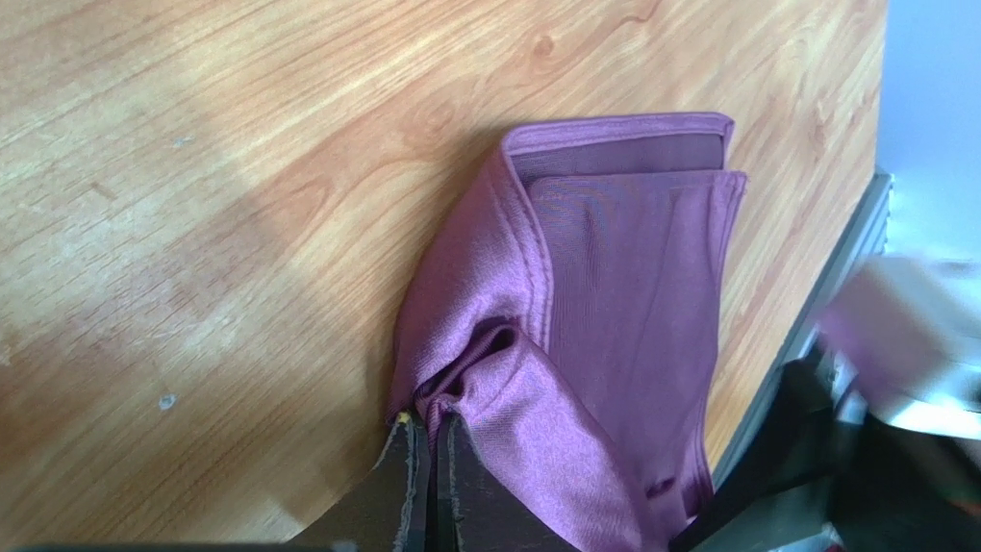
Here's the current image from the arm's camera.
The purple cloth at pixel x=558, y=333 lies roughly 0.06 m from the fingertips.
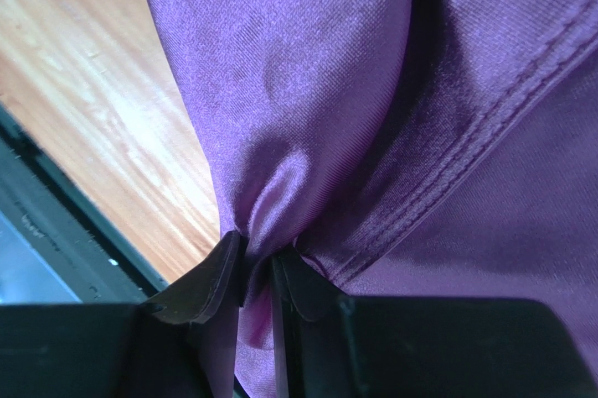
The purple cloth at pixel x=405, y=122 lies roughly 0.08 m from the fingertips.
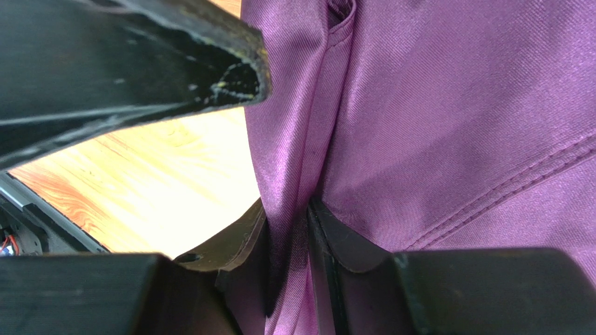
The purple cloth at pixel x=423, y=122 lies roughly 0.07 m from the fingertips.
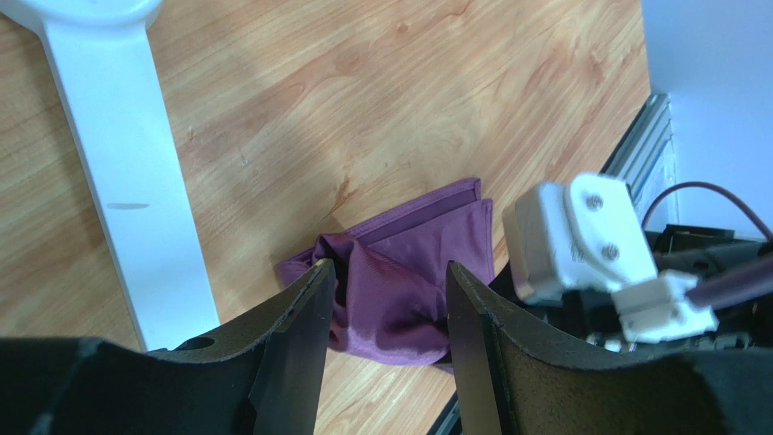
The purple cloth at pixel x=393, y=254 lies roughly 0.11 m from the fingertips.
